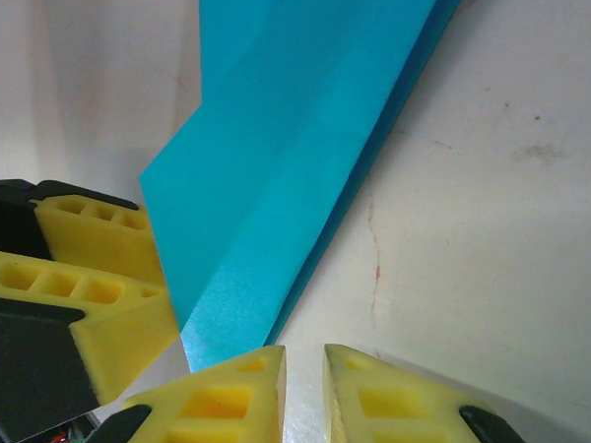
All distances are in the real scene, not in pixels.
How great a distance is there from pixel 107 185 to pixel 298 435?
0.168 meters

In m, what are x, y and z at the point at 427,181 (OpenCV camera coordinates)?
(0.029, -0.009, 0.085)

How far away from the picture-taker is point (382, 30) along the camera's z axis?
0.264 feet

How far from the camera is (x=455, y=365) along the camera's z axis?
8.7 centimetres

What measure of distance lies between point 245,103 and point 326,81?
26 mm

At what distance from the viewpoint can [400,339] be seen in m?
0.097

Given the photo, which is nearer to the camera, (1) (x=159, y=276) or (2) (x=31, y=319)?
(2) (x=31, y=319)

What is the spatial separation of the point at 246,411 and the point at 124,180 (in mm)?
165

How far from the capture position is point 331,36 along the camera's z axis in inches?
3.46

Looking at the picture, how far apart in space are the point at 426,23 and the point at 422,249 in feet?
0.156

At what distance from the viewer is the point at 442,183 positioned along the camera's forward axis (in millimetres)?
82

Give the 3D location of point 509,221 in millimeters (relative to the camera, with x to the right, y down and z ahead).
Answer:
(42, 0, 74)

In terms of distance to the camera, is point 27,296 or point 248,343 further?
point 248,343

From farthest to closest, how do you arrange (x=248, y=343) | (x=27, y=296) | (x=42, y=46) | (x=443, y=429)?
(x=42, y=46) > (x=248, y=343) > (x=27, y=296) > (x=443, y=429)

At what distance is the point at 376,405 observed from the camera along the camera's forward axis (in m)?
0.072

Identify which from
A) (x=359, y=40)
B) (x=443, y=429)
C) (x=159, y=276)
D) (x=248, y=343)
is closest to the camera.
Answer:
(x=443, y=429)

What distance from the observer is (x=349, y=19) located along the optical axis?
3.33 inches

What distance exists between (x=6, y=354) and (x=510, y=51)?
141 millimetres

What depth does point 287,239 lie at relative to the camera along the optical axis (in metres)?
0.111

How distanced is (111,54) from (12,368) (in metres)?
0.145

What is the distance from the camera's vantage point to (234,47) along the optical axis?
0.376 feet

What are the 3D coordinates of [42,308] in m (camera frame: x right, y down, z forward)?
(-0.070, 0.024, 0.107)

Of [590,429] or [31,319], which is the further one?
[31,319]
